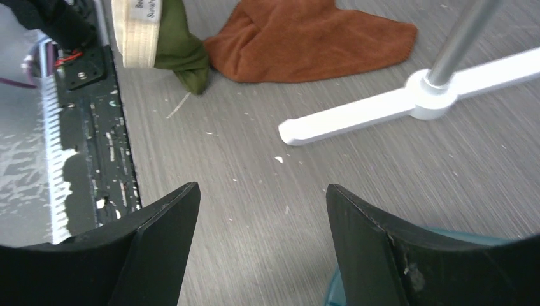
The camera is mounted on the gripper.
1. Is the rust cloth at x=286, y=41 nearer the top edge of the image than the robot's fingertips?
yes
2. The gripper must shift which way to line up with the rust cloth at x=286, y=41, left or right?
right
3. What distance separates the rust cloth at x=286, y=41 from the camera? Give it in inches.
13.8 inches
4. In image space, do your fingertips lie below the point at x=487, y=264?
no
